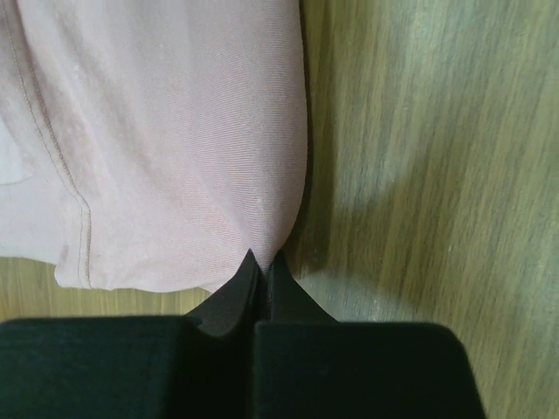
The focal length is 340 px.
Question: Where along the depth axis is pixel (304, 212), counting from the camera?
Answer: About 16.1 cm

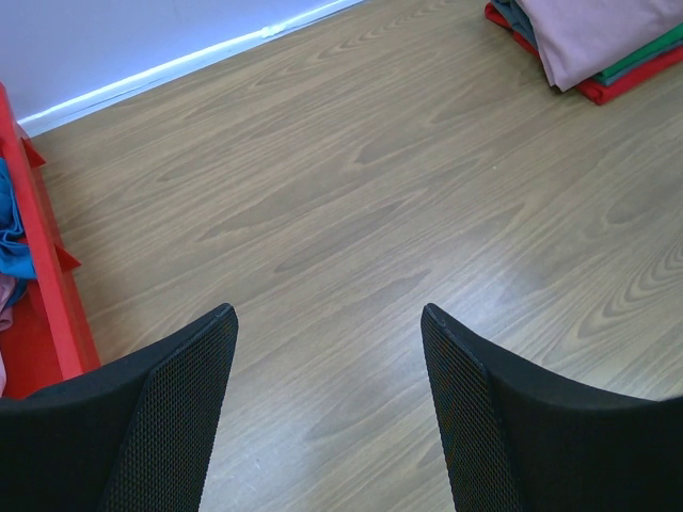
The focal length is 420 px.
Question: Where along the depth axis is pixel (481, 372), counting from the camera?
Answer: About 8.6 cm

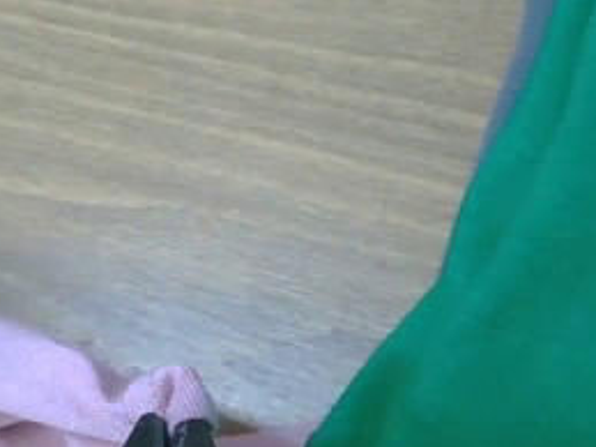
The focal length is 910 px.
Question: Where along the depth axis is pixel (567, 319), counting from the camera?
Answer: About 15.3 cm

